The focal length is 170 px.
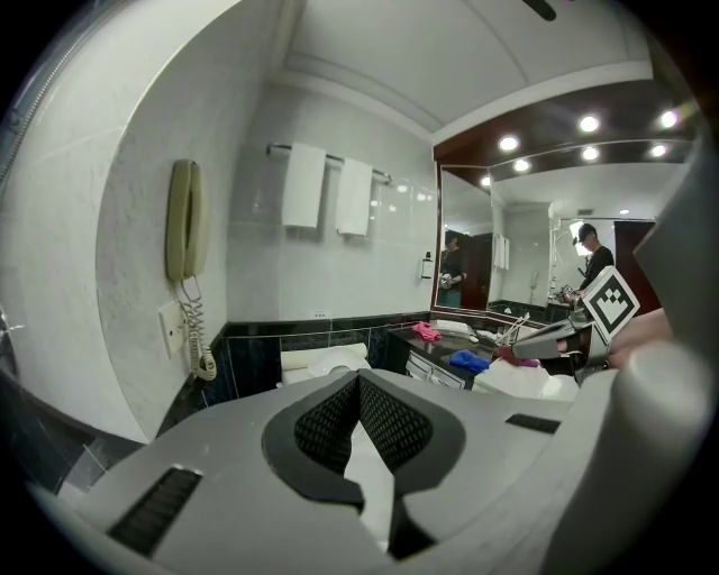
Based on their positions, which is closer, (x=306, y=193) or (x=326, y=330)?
(x=306, y=193)

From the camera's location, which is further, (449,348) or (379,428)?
(449,348)

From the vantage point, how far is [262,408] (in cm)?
6.1

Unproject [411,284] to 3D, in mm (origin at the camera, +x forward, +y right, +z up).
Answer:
(1003, 335, 6)

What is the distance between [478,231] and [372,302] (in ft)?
2.903

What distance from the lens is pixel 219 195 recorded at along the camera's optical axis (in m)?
0.419

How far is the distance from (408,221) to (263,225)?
2.503 feet

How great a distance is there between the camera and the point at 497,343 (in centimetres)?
75.1

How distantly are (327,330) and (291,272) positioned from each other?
0.324 m

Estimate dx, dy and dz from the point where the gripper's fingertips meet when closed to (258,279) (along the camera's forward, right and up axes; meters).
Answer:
(0.524, -0.405, 0.080)

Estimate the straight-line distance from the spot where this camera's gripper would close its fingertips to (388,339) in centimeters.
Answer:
91.2

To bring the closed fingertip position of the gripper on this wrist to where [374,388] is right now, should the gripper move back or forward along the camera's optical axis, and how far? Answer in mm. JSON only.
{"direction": "back", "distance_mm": 21}

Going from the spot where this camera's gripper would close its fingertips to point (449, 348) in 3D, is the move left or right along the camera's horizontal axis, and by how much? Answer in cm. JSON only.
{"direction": "right", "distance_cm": 44.6}

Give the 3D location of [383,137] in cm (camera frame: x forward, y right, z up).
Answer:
(79.3, 15.7, 86.3)

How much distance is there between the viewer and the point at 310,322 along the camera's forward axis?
2.475ft

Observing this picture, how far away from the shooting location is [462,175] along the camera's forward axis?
0.969 metres

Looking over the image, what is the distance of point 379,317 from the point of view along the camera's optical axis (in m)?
0.921

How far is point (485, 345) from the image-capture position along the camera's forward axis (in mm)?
750

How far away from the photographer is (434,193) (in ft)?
3.321

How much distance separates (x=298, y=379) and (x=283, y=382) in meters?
0.070

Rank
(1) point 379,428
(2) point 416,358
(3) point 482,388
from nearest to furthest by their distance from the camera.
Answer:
(1) point 379,428
(3) point 482,388
(2) point 416,358

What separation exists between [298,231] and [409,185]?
717mm

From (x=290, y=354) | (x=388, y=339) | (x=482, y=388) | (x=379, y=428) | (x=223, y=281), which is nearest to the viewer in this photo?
(x=379, y=428)

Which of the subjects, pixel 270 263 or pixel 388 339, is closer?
pixel 270 263

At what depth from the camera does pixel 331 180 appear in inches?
27.95

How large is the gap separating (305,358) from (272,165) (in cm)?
85.4

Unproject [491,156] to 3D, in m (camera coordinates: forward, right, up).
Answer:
(0.784, 0.898, 0.862)
